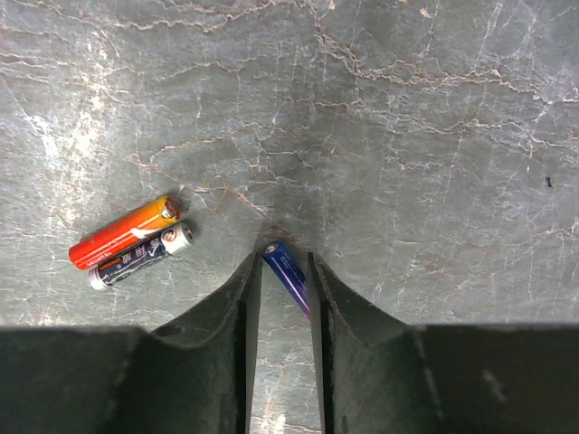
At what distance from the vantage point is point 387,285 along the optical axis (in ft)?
0.551

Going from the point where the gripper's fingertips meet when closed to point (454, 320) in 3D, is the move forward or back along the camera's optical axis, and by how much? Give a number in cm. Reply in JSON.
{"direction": "forward", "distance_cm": 3.3}

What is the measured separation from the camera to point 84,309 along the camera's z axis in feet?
0.490

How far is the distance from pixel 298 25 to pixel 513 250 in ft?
0.474

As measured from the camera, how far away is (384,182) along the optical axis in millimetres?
148

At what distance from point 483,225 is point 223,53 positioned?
0.135m

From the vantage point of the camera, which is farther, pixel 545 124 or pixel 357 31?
pixel 545 124

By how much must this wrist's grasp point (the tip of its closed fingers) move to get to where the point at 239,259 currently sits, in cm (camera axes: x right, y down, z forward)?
(-1.9, 0.0, 0.2)

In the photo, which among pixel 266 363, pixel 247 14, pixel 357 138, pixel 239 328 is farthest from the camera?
pixel 266 363

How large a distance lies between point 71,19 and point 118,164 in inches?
1.88

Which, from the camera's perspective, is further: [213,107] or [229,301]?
[213,107]

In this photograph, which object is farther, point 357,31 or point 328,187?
point 328,187

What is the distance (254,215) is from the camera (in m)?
0.145

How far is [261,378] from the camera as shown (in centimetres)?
17.7

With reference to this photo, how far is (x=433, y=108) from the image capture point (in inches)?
5.50

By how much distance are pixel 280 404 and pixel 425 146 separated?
5.81 inches

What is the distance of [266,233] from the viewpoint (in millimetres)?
149

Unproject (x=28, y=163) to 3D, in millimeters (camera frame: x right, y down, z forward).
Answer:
(-93, -19, 125)

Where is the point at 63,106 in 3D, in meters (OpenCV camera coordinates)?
(-0.077, -0.038, 0.120)

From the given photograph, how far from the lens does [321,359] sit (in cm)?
10.3

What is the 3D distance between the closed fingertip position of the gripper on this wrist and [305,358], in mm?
60

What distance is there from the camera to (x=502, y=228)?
0.166m

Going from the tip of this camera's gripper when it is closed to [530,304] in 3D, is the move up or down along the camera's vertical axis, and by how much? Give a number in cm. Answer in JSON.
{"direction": "down", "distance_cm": 2.8}

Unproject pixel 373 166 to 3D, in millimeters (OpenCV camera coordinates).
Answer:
(35, -21, 145)

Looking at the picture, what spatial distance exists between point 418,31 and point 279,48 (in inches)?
2.04

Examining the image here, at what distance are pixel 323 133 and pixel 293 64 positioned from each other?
1.07 inches

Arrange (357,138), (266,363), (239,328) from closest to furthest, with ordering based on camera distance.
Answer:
(239,328), (357,138), (266,363)
